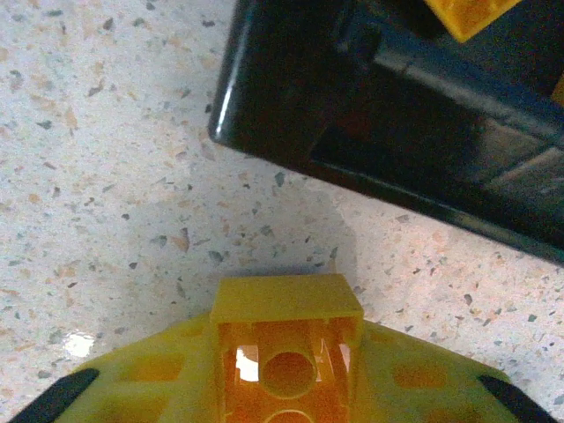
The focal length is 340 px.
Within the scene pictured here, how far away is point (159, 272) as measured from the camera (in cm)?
8.8

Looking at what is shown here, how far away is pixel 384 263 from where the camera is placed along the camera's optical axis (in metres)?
0.097

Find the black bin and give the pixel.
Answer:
[397,133]

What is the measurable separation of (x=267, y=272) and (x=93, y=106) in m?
0.058

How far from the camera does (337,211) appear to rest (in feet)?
0.298

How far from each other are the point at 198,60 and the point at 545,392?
154mm

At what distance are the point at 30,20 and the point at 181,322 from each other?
0.077 m

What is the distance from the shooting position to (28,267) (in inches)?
3.27

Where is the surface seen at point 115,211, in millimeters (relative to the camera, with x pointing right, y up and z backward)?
(-40, 0, -83)

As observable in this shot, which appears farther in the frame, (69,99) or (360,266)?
(360,266)

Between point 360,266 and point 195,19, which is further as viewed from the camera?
point 360,266

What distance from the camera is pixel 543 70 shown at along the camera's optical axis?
0.281 feet

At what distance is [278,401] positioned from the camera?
85 mm

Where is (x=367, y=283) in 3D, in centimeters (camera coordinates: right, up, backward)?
(2.4, -2.1, -9.8)

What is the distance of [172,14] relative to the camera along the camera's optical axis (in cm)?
7.4

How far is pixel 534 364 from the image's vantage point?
0.115 m

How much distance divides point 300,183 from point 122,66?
1.92 inches

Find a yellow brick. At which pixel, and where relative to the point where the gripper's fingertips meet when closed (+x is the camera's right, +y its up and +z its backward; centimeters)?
[286,308], offset (0.0, 1.3, 1.8)
